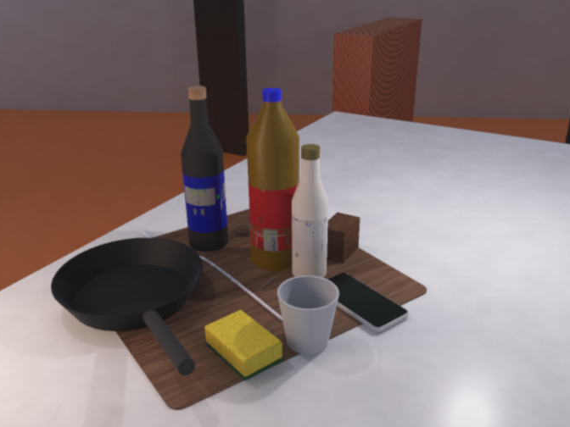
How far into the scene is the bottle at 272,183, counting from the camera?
about 92.3 cm
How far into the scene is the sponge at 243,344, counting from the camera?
about 76.0 cm
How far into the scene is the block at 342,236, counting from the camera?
about 99.4 cm
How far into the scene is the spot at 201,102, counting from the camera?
about 96.3 cm
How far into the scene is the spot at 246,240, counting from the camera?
about 109.9 cm
